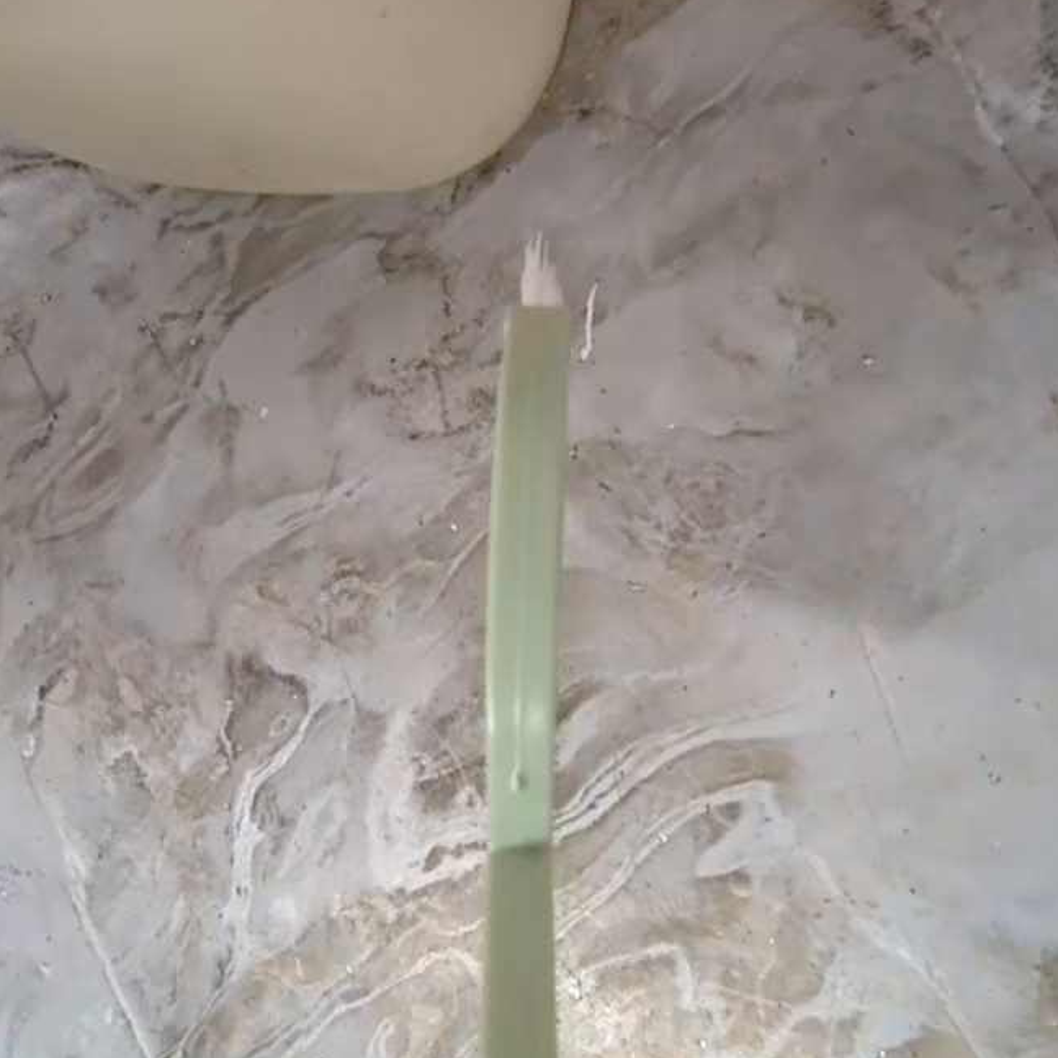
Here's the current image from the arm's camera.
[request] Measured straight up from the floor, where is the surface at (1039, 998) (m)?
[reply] Its height is 0.000 m.
